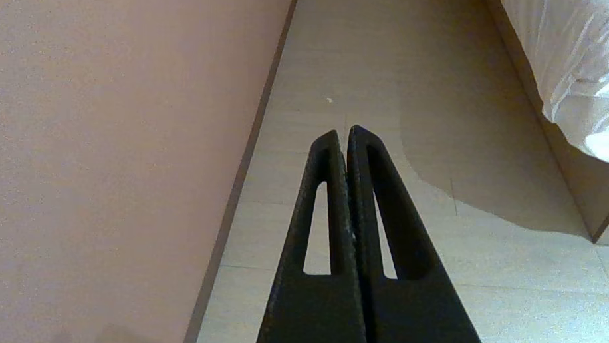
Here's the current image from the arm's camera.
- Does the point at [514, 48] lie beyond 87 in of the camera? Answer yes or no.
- No
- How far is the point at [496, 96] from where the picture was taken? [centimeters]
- 138.8 cm
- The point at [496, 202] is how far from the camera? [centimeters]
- 109.6 cm
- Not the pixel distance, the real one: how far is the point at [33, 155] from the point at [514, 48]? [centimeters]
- 152.3 cm
